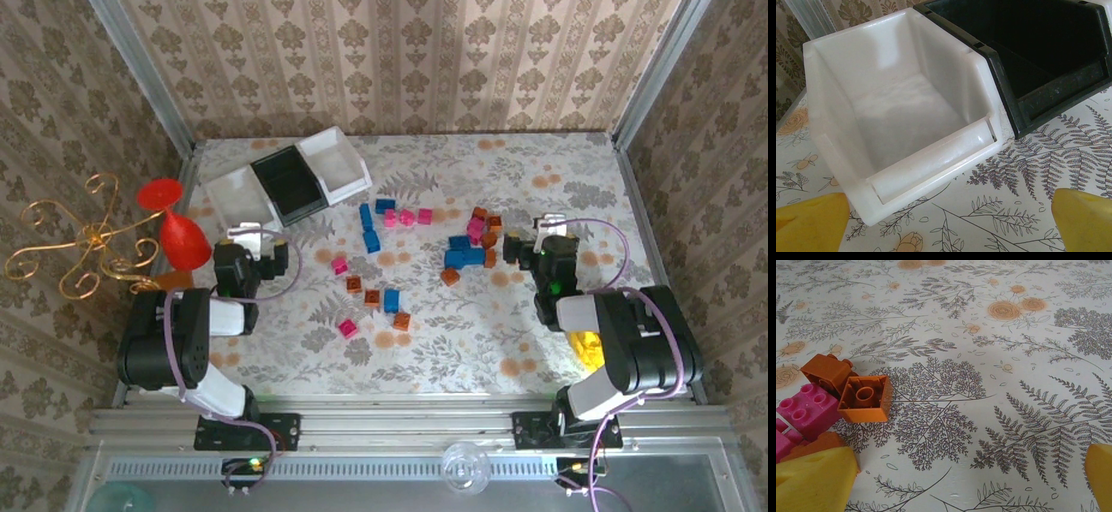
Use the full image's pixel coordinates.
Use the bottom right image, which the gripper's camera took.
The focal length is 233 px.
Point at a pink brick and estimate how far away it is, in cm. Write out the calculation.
Position in the image: (809, 411)
Opposite edges: (795, 395), (829, 428)
Size in the image = √((829 − 795)² + (428 − 395)²) = 47 px
Physical size ≈ 3.6 cm
Depth = focal length × physical size ÷ size in the image = 233 × 3.6 ÷ 47 = 17.8 cm
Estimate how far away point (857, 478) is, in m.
0.157
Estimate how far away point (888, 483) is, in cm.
15.5
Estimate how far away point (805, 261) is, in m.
0.365
